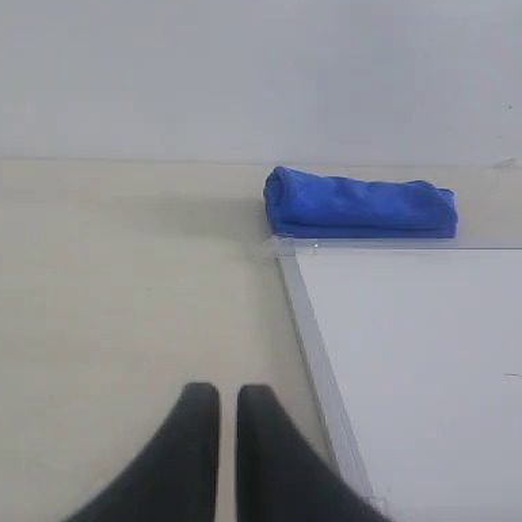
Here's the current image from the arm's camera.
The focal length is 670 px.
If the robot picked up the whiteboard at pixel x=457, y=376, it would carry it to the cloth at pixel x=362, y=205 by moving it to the left in the frame.
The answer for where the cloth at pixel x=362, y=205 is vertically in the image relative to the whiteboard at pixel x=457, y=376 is up.
